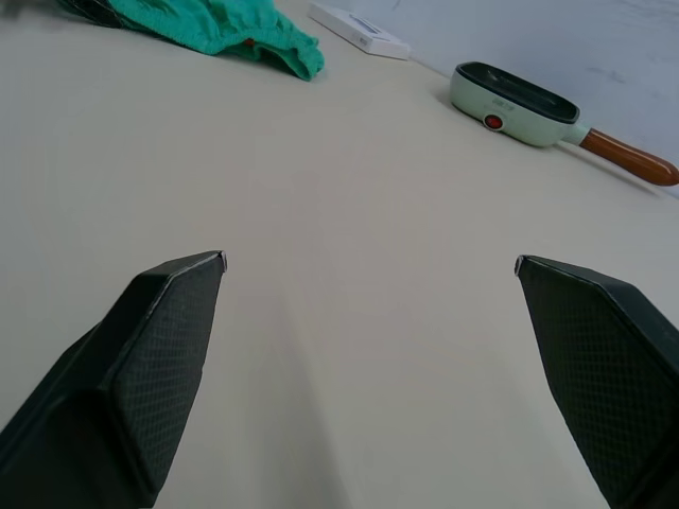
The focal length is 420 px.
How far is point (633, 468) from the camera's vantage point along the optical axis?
0.199 ft

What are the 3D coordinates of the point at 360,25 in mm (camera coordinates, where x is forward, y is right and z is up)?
(736, 36, 403)

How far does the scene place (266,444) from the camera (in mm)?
134

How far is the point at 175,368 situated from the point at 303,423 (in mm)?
85

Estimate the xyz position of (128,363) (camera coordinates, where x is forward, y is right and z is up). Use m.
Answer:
(0.058, -0.030, -0.016)

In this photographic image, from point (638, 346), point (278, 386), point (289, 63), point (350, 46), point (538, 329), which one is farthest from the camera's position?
point (350, 46)

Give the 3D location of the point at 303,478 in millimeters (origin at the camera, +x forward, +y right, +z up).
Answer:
(129, -11, -71)

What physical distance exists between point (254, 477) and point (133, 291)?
8.3 cm

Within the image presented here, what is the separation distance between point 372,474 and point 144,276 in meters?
0.105

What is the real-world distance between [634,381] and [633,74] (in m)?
0.679

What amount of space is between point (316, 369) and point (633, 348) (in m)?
0.120

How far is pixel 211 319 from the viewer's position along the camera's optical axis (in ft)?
0.301

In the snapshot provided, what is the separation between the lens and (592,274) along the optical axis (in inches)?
3.03

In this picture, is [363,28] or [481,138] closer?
[481,138]

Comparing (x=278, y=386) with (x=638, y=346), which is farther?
(x=278, y=386)

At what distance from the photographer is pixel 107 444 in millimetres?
57

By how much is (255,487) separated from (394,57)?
755mm

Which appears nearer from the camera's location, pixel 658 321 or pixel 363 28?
pixel 658 321

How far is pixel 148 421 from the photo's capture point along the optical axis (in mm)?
62

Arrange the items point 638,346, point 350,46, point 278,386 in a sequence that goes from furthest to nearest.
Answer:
point 350,46, point 278,386, point 638,346

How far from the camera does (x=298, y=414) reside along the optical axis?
0.481ft

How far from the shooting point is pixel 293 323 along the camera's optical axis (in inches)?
7.03

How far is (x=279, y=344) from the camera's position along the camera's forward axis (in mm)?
168
